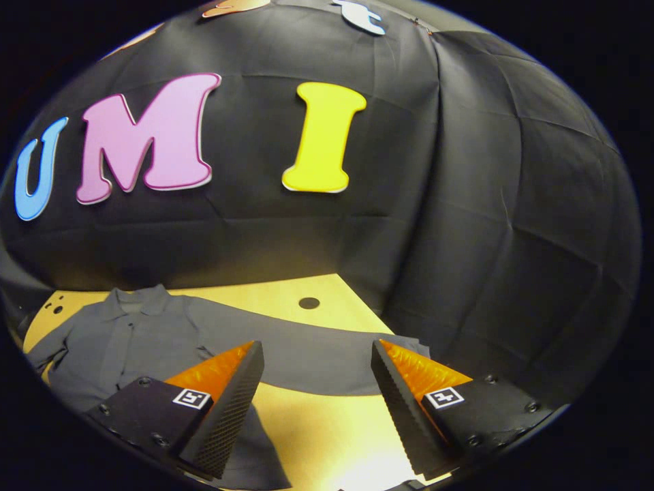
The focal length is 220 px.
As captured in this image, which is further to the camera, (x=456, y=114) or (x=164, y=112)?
(x=456, y=114)

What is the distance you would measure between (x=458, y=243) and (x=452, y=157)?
0.324 m

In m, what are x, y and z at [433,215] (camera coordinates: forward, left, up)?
(0.649, -0.348, 0.111)

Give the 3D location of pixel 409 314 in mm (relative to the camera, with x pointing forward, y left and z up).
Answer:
(699, -292, -270)

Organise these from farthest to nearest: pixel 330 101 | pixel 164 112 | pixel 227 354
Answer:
1. pixel 330 101
2. pixel 164 112
3. pixel 227 354

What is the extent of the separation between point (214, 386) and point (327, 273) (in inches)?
25.25

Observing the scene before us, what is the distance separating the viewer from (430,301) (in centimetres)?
64.6

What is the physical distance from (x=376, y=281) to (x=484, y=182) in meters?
0.549

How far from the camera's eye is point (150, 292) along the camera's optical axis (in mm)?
450

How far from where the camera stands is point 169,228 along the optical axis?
0.419 meters

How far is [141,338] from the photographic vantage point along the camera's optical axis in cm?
29.5

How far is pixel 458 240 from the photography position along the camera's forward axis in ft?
1.943

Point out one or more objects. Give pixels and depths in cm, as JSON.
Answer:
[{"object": "long sleeve", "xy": [313, 361], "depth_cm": 34.0}]

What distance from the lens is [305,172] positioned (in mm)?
506

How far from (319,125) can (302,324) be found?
52.7 centimetres

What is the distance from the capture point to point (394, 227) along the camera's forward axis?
28.43 inches

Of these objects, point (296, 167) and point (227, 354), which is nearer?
point (227, 354)

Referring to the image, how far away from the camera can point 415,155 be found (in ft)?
2.061
